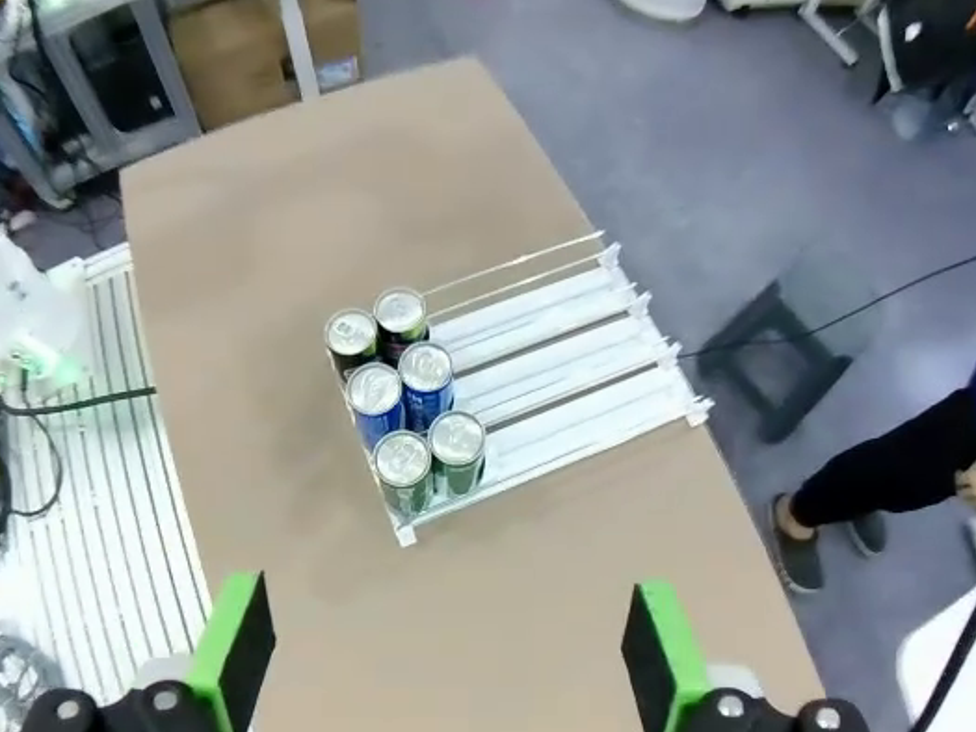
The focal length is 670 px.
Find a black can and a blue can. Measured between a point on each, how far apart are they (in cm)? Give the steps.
Black can: pixel (398, 311), depth ≈ 66.8 cm
Blue can: pixel (374, 385), depth ≈ 61.8 cm
Difference in the image plane ≈ 7.9 cm
Depth difference = 66.8 - 61.8 = 5.0 cm
Distance = √(difference in the image plane² + depth difference²) = √(7.9² + 5.0²) = 9.3 cm
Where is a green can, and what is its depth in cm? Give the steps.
Pixel: (458, 431)
Edges: (432, 453), (484, 453)
Span in the image = 484 - 432 = 52 px
Physical span ≈ 4.7 cm
Distance from the camera = focal length × physical span / span in the image = 670 × 4.7 / 52 = 60.6 cm
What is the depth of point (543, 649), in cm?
66.2
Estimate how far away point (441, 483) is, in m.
0.693
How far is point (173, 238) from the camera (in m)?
0.865
